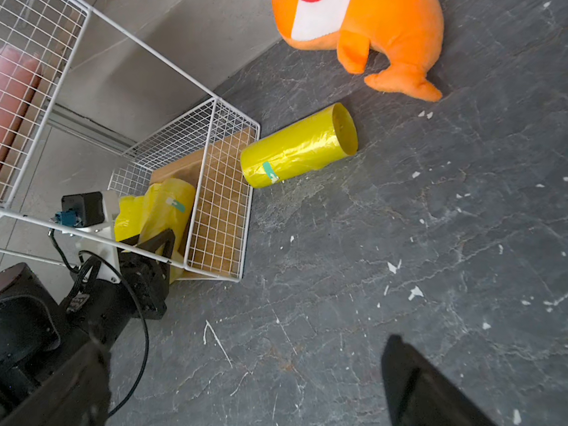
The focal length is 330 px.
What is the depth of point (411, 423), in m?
0.082
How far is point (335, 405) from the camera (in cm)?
26.6
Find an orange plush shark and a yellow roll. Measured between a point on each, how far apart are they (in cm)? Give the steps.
Orange plush shark: at (354, 2), depth ~ 31.6 cm
Yellow roll: at (317, 140), depth ~ 32.4 cm
Gap in the image plane ~ 12.6 cm
Depth gap = 32.4 - 31.6 = 0.8 cm
Total distance = sqrt(gap in the image plane**2 + depth gap**2) = sqrt(12.6**2 + 0.8**2) = 12.6 cm
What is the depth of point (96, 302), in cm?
32.7
